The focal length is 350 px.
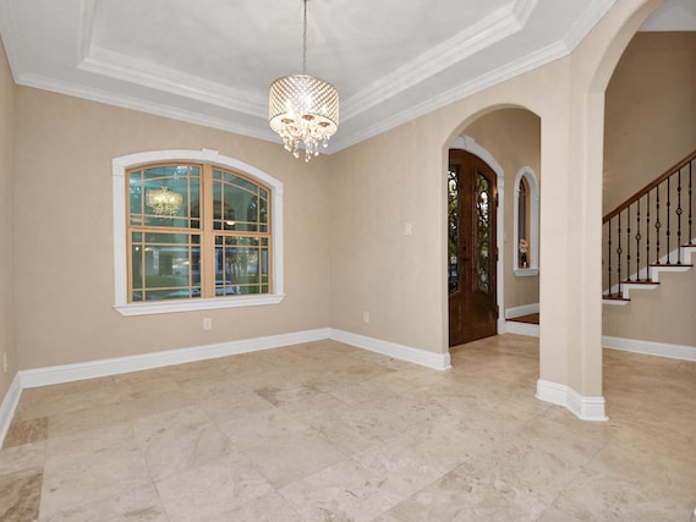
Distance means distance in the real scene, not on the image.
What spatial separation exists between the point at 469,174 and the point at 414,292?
72.4 inches

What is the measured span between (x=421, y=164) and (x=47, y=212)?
138 inches

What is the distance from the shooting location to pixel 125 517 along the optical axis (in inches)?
59.3

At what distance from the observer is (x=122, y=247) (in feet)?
11.7

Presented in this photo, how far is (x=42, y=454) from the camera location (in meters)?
2.04

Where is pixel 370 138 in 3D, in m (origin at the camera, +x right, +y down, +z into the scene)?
(0.28, -1.50, 4.33)

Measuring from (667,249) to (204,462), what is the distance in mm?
5125

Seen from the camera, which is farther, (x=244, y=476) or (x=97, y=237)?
(x=97, y=237)

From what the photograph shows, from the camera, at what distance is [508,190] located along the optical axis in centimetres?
515

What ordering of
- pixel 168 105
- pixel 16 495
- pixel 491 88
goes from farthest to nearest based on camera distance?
pixel 168 105 > pixel 491 88 > pixel 16 495

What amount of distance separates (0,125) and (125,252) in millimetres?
1378

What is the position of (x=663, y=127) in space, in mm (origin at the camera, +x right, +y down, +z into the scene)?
(3888, -1642, 4236)

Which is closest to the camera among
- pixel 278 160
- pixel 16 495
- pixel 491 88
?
pixel 16 495

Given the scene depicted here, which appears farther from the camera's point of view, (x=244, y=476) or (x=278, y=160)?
(x=278, y=160)

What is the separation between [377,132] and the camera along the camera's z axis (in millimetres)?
4199

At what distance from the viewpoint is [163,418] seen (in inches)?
97.0

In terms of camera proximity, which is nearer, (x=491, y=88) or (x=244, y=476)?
(x=244, y=476)

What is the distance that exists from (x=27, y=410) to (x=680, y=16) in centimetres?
688

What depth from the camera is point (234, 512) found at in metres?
1.52

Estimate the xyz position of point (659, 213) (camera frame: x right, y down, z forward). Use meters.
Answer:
(3.83, -0.59, 4.22)

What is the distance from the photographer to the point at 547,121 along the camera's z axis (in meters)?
2.62

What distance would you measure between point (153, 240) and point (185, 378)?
60.0 inches

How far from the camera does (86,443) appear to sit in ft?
7.06
